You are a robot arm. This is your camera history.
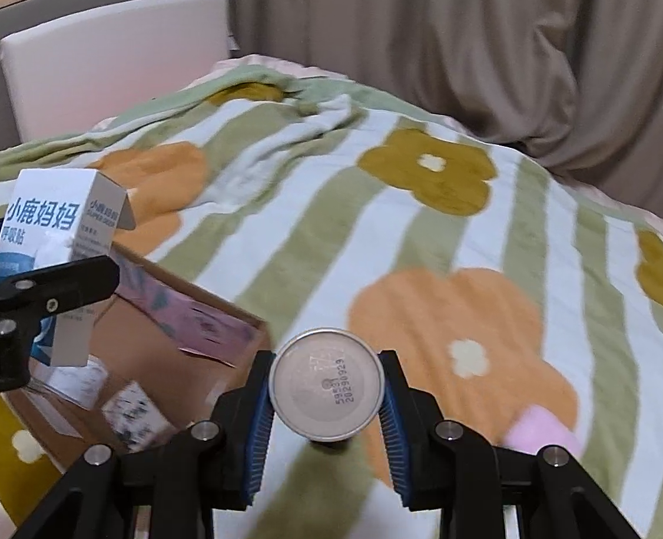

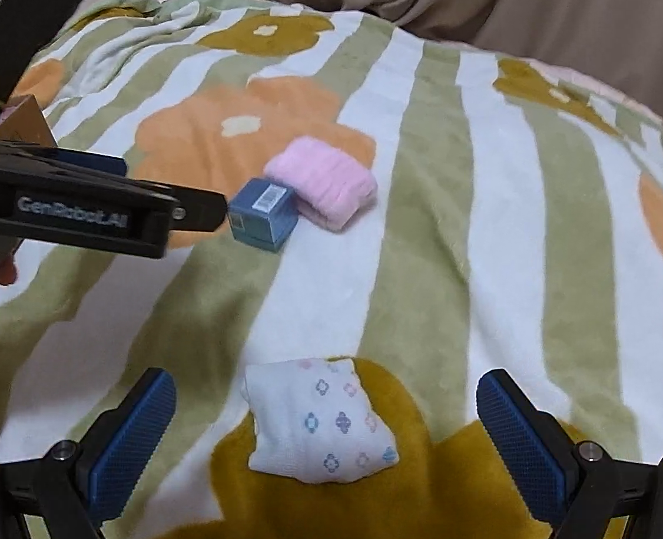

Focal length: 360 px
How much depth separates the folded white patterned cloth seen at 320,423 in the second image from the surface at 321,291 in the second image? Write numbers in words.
nine centimetres
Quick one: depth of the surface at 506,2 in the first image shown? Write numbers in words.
fifty-six centimetres
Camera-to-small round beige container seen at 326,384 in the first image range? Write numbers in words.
ten centimetres
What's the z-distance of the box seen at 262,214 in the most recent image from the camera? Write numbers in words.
twenty-four centimetres
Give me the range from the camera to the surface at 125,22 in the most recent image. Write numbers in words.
fifty-two centimetres
